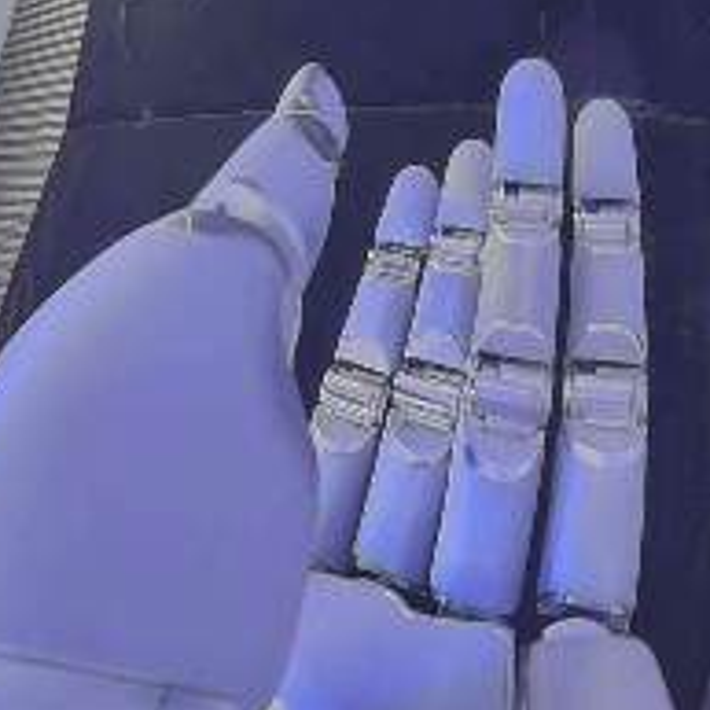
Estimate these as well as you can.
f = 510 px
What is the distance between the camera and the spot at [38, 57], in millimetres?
I'd estimate 1102 millimetres.

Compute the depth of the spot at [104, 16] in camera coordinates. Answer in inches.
About 39.9 inches.

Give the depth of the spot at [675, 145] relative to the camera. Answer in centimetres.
Close to 63.3 centimetres.

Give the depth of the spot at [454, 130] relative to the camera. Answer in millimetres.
Estimated at 730 millimetres.

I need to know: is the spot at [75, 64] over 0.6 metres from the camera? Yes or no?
Yes.

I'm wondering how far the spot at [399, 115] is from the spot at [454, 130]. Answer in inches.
approx 3.7 inches

